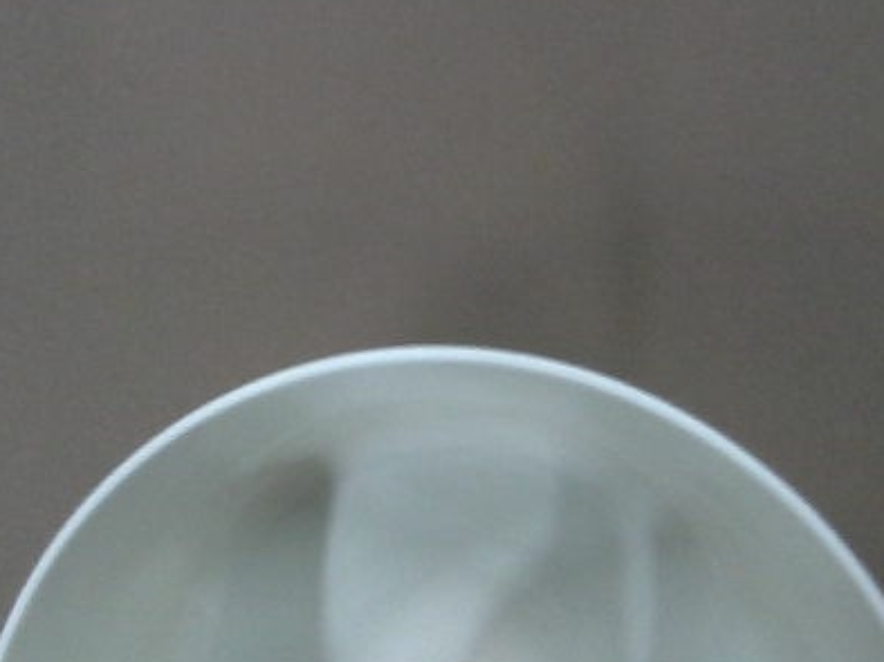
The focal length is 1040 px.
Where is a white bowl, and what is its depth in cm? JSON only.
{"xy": [369, 519], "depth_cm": 17.1}
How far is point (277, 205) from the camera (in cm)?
17.8
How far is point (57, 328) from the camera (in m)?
0.183
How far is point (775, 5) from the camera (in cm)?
16.8
